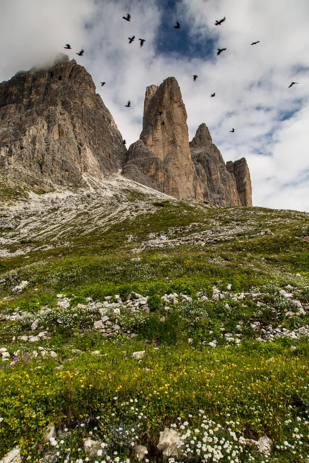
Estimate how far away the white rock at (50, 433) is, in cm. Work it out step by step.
Opposite edges: (48, 424), (48, 440)
True span ≈ 30.1 cm
Apparent span = 440 - 424 = 16 px
Focal length ≈ 220 px
Distance = focal length * true span / apparent span = 220 * 30.1 / 16 = 413.9 cm
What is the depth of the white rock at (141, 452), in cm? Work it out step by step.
Opposite edges: (139, 444), (139, 461)
True span ≈ 31.2 cm
Apparent span = 461 - 444 = 17 px
Distance = focal length * true span / apparent span = 220 * 31.2 / 17 = 403.8 cm
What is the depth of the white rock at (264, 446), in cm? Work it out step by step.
Opposite edges: (265, 435), (265, 454)
True span ≈ 34.4 cm
Apparent span = 454 - 435 = 19 px
Distance = focal length * true span / apparent span = 220 * 34.4 / 19 = 398.3 cm
